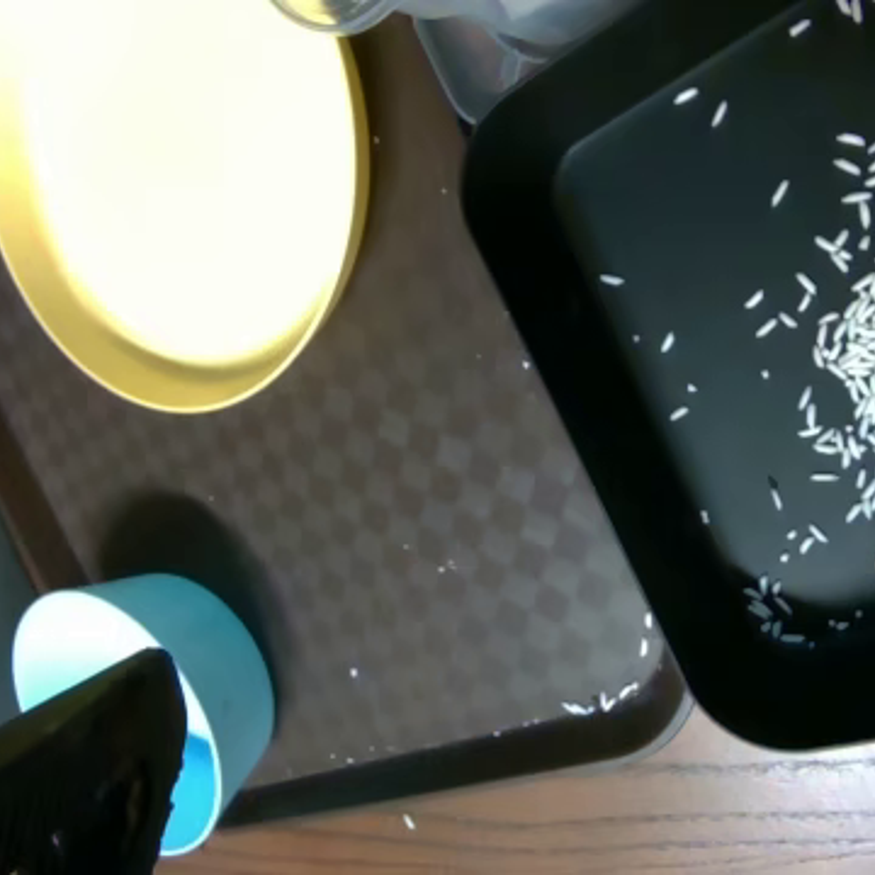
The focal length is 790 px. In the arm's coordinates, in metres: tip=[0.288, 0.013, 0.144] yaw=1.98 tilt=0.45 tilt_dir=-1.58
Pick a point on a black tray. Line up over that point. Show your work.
Black tray: at (613, 190)
Spot straight below the gripper: (744, 434)
Error right in the picture ≈ -0.043 m
Error up in the picture ≈ 0.070 m
Picture right, in the arm's axes = (cos(yaw), sin(yaw)) = (cos(1.98), sin(1.98)) = (-0.398, 0.917)
Picture up, in the arm's axes = (-sin(yaw), cos(yaw)) = (-0.917, -0.398)
Move = error right × picture right + error up × picture up = -0.043 × (-0.398, 0.917) + 0.070 × (-0.917, -0.398) = (-0.047, -0.067) m
New position = tip + move = (0.288, 0.013) + (-0.047, -0.067) = (0.241, -0.054) m
Length of the move = √((-0.047)² + (-0.067)²) = 0.082 m
Lined up before the move (within 0.02 m)? 0.082 ≥ 0.02, so no
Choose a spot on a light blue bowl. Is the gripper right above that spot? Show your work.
Light blue bowl: at (93, 623)
Spot straight below the gripper: (744, 434)
Error right in the picture ≈ -0.244 m
Error up in the picture ≈ -0.097 m
Picture right, in the arm's axes = (cos(yaw), sin(yaw)) = (cos(1.98), sin(1.98)) = (-0.398, 0.917)
Picture up, in the arm's axes = (-sin(yaw), cos(yaw)) = (-0.917, -0.398)
Move = error right × picture right + error up × picture up = -0.244 × (-0.398, 0.917) + (-0.097) × (-0.917, -0.398) = (0.186, -0.185) m
New position = tip + move = (0.288, 0.013) + (0.186, -0.185) = (0.474, -0.172) m
Length of the move = √(0.186² + (-0.185)²) = 0.262 m
Lined up (within 0.02 m)? 0.262 ≥ 0.02, so no
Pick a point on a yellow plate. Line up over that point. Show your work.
Yellow plate: at (171, 122)
Spot straight below the gripper: (744, 434)
Error right in the picture ≈ -0.214 m
Error up in the picture ≈ 0.096 m
Picture right, in the arm's axes = (cos(yaw), sin(yaw)) = (cos(1.98), sin(1.98)) = (-0.398, 0.917)
Picture up, in the arm's axes = (-sin(yaw), cos(yaw)) = (-0.917, -0.398)
Move = error right × picture right + error up × picture up = -0.214 × (-0.398, 0.917) + 0.096 × (-0.917, -0.398) = (-0.003, -0.234) m
New position = tip + move = (0.288, 0.013) + (-0.003, -0.234) = (0.285, -0.221) m
Length of the move = √((-0.003)² + (-0.234)²) = 0.234 m
Lined up before the move (within 0.02 m)? 0.234 ≥ 0.02, so no
